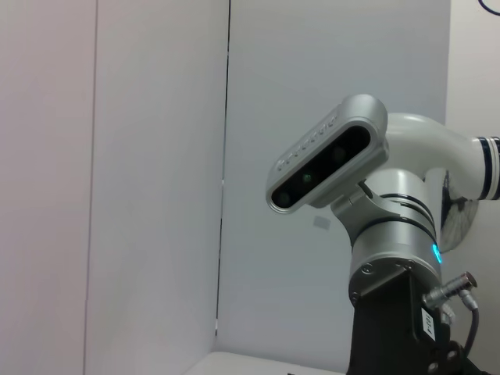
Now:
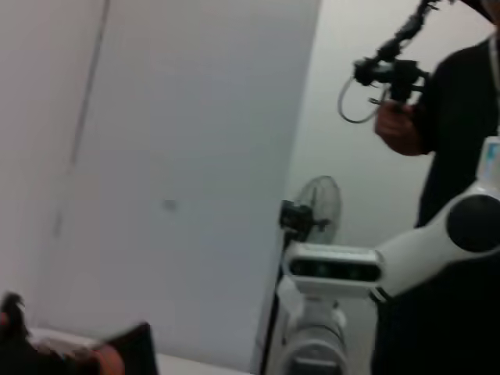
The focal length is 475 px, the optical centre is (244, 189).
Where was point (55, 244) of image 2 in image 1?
[218, 269]
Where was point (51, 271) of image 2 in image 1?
[219, 294]
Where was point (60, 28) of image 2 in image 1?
[201, 72]
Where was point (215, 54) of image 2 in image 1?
[346, 64]
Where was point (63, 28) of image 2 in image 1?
[204, 72]
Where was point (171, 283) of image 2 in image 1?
[333, 298]
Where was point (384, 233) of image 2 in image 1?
out of view
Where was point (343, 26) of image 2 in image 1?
out of view
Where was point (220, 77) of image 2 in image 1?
[355, 87]
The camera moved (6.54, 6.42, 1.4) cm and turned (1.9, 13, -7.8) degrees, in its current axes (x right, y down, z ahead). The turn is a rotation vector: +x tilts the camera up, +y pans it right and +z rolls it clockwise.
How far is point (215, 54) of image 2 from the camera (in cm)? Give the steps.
Match in image 1: (346, 64)
Lens distortion: small
Corrected for the turn = (346, 64) rotated by (-1.9, -13, 7.8) degrees = (251, 91)
Disparity in y = 91 - 54 = 37 px
Pixels from centre = 91 - 189 = -98 px
Depth = (focal length × move down - pixels from centre × move ahead) / disparity = (475 × 6.42 - (-98) × 1.4) / 37 = (3049.5 - (-137.2)) / 37 = 3186.7 / 37 = 86.1 cm
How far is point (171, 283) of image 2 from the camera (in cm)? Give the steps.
Match in image 1: (333, 298)
Lens distortion: small
Corrected for the turn = (333, 298) rotated by (-1.9, -13, 7.8) degrees = (208, 317)
Disparity in x = 208 - 171 = 37 px
Pixels from centre = 208 - 244 = -36 px
Depth = (focal length × move right - pixels from centre × move ahead) / disparity = (475 × 6.54 - (-36) × 1.4) / 37 = (3106.5 - (-50.4)) / 37 = 3156.9 / 37 = 85.3 cm
